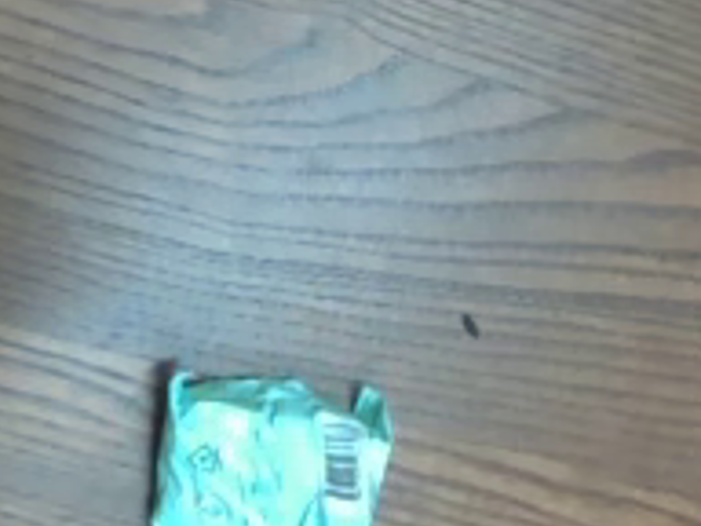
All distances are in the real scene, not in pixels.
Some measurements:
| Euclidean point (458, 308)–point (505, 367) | 1.0 inches |
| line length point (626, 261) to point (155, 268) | 6.6 inches |
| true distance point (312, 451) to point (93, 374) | 2.9 inches |
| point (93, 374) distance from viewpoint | 15.2 inches |
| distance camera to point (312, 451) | 15.0 inches |
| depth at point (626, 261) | 17.2 inches |
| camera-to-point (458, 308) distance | 16.6 inches |
